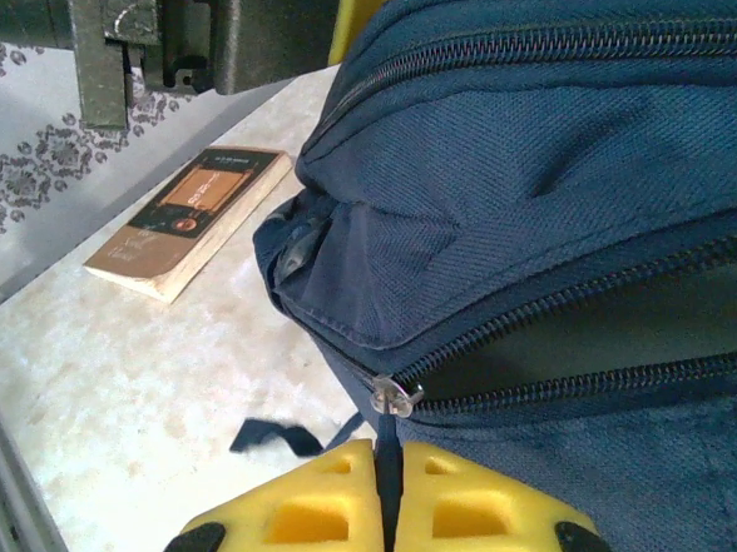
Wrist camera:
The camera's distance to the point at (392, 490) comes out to 76 millimeters.
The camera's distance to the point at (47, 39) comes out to 128 millimeters.
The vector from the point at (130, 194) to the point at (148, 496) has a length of 465 millimeters.
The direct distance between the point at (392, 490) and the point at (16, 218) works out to 680 millimeters.
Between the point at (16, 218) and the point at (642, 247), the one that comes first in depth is the point at (642, 247).
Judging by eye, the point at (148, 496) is 337 millimeters from the camera.
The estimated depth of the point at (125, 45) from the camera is 115 millimeters.
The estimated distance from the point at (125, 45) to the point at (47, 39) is 31 millimeters.
